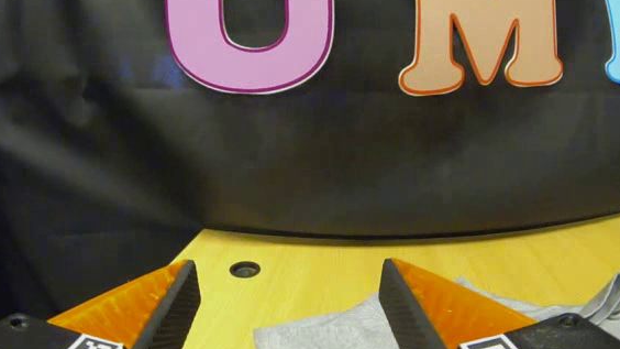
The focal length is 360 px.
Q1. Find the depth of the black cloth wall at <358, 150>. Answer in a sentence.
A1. I'd estimate 47.9 centimetres.

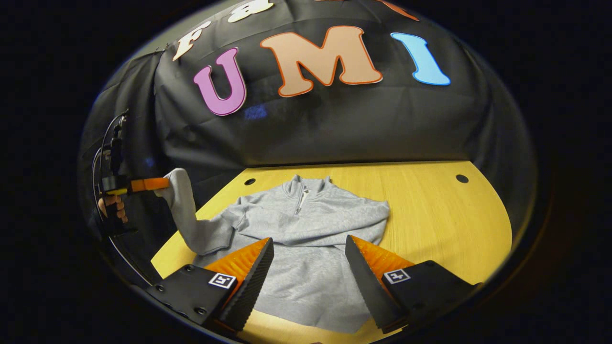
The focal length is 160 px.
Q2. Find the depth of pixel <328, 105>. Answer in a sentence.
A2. I'd estimate 48.1 centimetres.

